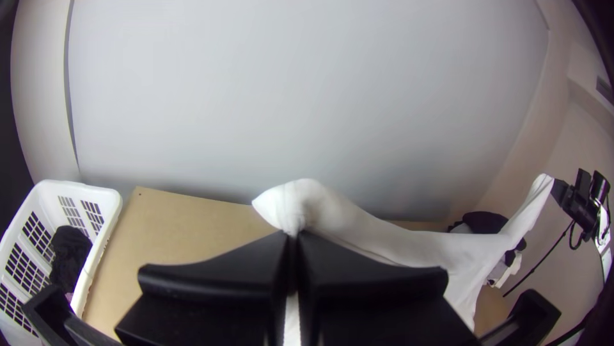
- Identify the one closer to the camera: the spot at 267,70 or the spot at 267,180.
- the spot at 267,70
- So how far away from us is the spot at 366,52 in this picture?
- 451 millimeters
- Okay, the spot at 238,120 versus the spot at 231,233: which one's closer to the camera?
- the spot at 231,233
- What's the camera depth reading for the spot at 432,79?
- 494 millimeters
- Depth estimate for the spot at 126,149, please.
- 526 millimeters
